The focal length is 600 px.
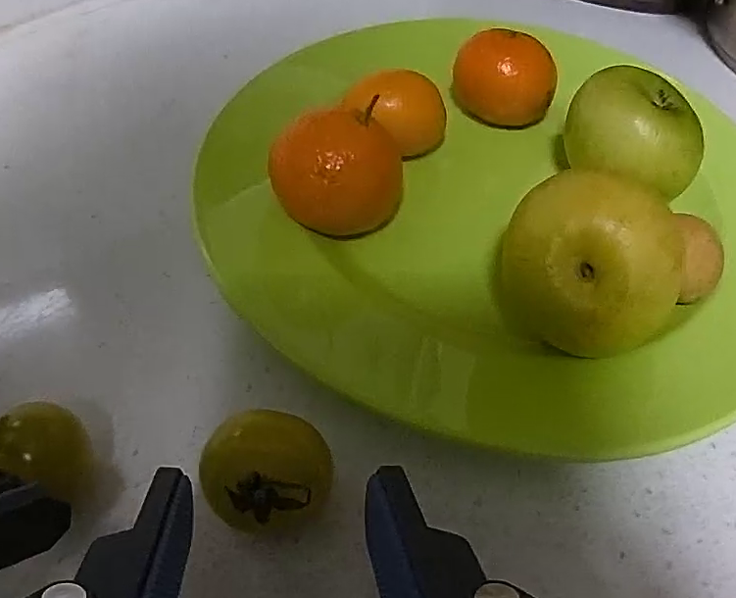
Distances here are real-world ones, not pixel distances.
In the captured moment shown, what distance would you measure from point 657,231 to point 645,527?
0.072 metres

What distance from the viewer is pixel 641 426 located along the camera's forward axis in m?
0.131

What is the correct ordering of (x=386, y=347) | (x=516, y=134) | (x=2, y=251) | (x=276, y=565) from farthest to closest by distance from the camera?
1. (x=516, y=134)
2. (x=2, y=251)
3. (x=386, y=347)
4. (x=276, y=565)

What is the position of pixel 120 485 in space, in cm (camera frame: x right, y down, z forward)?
(-6.3, 4.8, 14.1)

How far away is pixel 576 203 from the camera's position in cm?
13.8

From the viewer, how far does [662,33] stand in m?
0.323

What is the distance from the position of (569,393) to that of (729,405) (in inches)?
1.75

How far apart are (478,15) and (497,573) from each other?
300 mm

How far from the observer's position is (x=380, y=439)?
5.96 inches

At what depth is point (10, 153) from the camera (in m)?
0.242

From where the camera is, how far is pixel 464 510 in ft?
0.455

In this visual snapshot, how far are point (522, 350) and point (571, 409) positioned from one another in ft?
0.083

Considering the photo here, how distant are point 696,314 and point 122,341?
174 mm

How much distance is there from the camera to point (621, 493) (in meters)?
0.141

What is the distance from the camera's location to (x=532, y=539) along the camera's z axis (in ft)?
0.438

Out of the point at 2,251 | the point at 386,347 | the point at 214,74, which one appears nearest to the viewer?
the point at 386,347

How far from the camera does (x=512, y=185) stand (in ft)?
0.688

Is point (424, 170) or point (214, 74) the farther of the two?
point (214, 74)

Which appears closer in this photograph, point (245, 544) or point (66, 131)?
point (245, 544)

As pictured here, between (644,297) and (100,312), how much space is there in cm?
15.7

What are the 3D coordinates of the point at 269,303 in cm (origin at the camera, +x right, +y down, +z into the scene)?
(-2.6, 0.1, 15.8)

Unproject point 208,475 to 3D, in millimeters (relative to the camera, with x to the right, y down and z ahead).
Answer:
(-34, 38, 122)

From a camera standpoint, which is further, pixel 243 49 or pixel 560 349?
pixel 243 49
